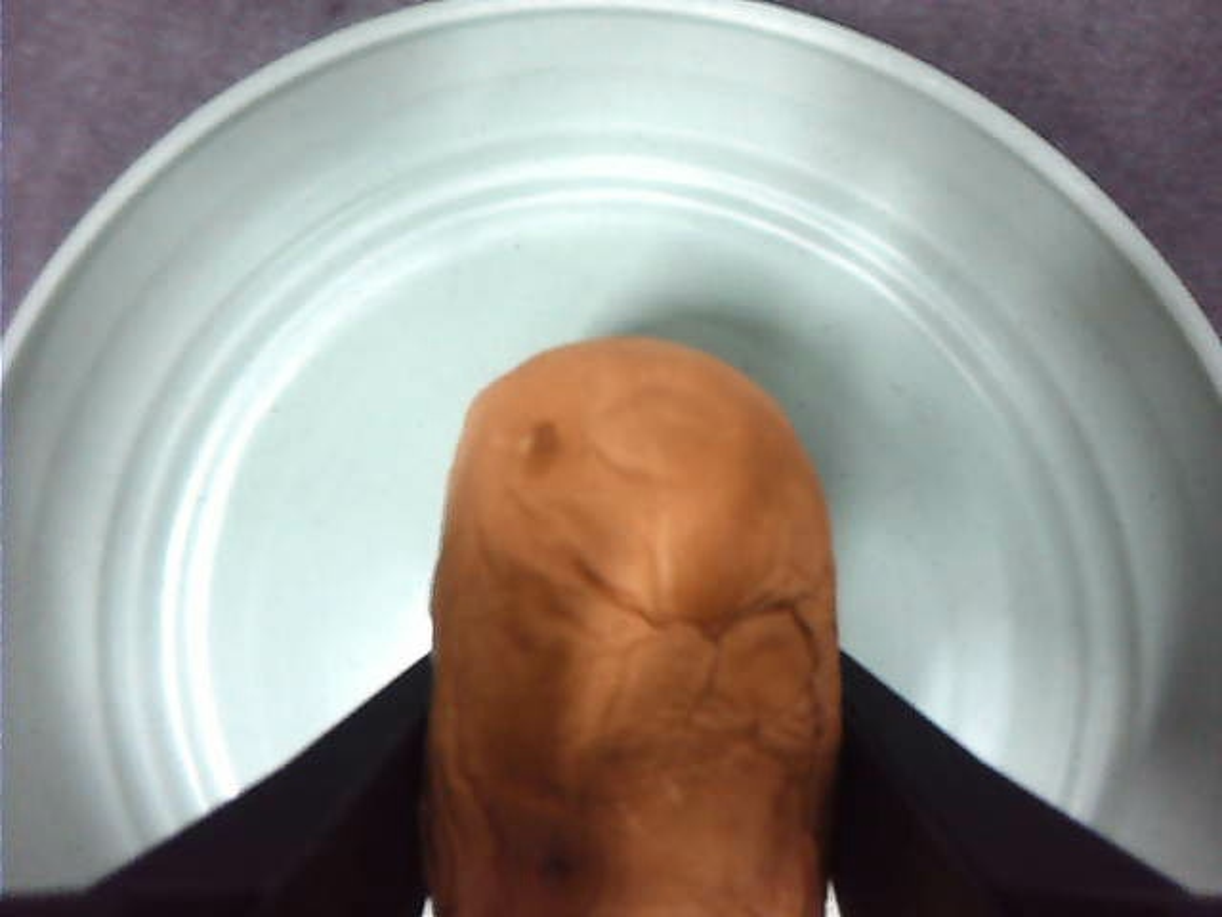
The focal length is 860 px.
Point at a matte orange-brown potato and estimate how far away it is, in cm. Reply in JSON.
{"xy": [634, 725], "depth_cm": 8.4}
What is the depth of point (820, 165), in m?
0.124
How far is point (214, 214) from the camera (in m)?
0.132
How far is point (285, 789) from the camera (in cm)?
8.2
